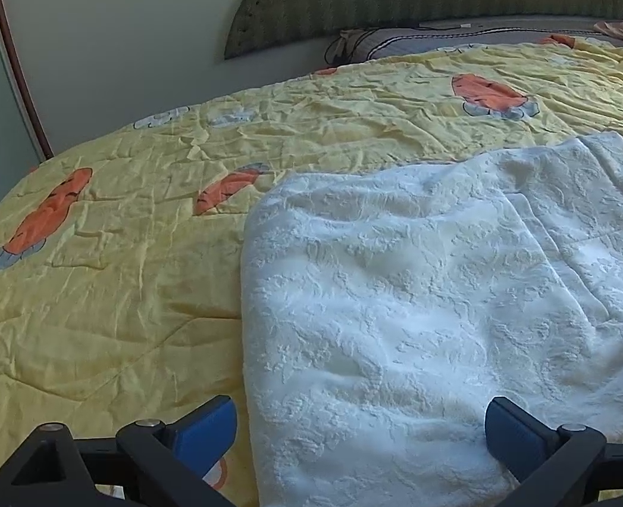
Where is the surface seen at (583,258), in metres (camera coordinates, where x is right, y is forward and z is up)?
(0.142, 0.202, 0.000)

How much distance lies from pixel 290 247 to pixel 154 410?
0.379ft

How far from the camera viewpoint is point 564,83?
533 mm

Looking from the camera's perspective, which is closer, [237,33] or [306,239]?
[306,239]

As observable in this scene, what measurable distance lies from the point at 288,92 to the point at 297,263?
52.4 centimetres

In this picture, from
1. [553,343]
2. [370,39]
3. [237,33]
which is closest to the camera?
[553,343]

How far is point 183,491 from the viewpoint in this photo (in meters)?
0.069

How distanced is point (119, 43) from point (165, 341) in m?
1.403

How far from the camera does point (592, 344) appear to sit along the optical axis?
0.158m

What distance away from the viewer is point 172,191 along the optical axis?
0.447m

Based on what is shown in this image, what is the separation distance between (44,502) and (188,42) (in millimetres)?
1525

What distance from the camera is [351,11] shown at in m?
1.328

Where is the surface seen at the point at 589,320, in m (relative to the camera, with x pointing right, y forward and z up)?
(0.125, 0.170, -0.028)

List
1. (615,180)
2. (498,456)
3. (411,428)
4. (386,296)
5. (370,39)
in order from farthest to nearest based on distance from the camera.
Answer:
(370,39)
(615,180)
(386,296)
(411,428)
(498,456)

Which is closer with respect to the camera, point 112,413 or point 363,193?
point 112,413

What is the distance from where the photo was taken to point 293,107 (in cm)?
59.2

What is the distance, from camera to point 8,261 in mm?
409

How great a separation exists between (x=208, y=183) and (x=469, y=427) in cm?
35.9

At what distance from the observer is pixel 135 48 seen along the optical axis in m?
1.309

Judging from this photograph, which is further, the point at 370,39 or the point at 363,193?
the point at 370,39

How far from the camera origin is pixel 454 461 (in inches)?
5.13

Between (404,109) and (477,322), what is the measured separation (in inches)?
15.33

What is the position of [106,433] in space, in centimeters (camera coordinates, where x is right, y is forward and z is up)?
(-11.5, 21.0, -9.4)
